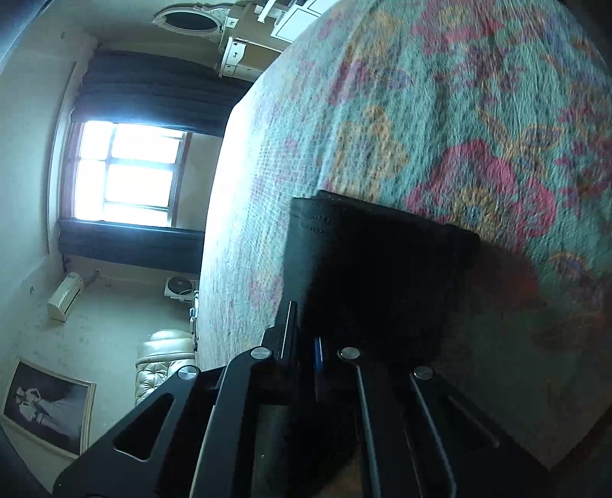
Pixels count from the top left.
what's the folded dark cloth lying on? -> the floral bedspread
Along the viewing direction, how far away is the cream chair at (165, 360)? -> About 1.62 m.
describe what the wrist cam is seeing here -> A sideways view of a room where a black gripper reaches toward a folded dark cloth on a floral bedspread, with a bright curtained window and a framed picture in the background.
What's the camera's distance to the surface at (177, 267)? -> About 3.08 m.
